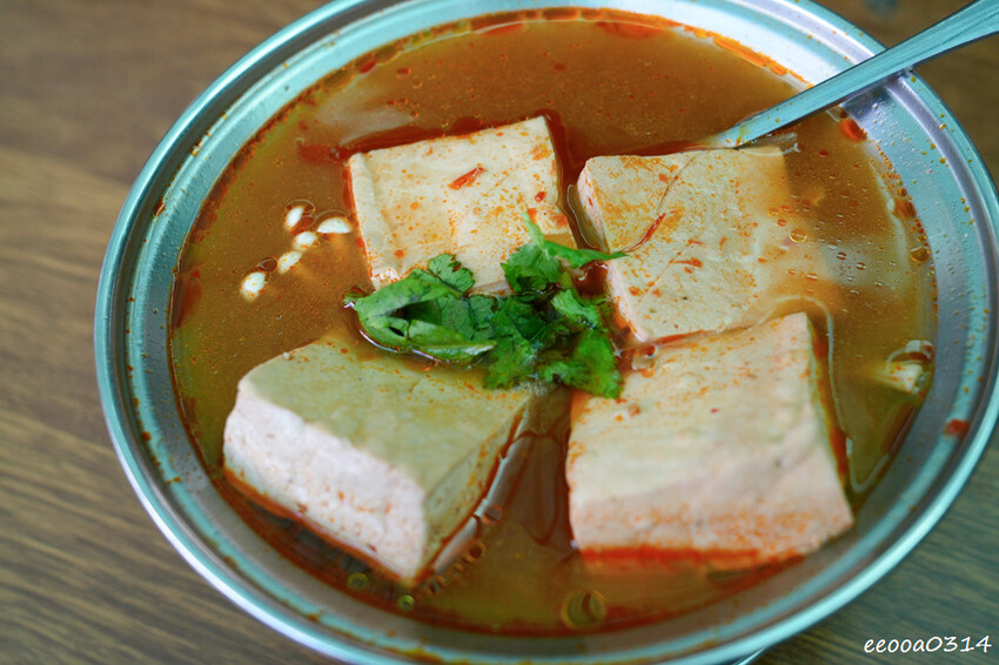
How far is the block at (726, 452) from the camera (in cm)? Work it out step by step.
Opposite edges: (565, 459), (837, 459)
True size ≈ 6.3 cm
Apparent size = 837 − 565 = 272 px
Focal length ≈ 1110 px
Distance from the camera = focal length × true size ÷ apparent size = 1110 × 6.3 ÷ 272 = 25.7 cm
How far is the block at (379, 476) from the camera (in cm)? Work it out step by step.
Opposite edges: (240, 379), (483, 498)
True size ≈ 6.4 cm
Apparent size = √((483 − 240)² + (498 − 379)²) = 271 px
Distance from the camera = focal length × true size ÷ apparent size = 1110 × 6.4 ÷ 271 = 26.2 cm
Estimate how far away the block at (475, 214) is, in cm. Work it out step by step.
Opposite edges: (358, 231), (560, 190)
True size ≈ 5.7 cm
Apparent size = √((560 − 358)² + (231 − 190)²) = 206 px
Distance from the camera = focal length × true size ÷ apparent size = 1110 × 5.7 ÷ 206 = 30.7 cm
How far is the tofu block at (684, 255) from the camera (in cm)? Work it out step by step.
Opposite edges: (587, 240), (812, 242)
True size ≈ 6.0 cm
Apparent size = √((812 − 587)² + (242 − 240)²) = 225 px
Distance from the camera = focal length × true size ÷ apparent size = 1110 × 6.0 ÷ 225 = 29.6 cm
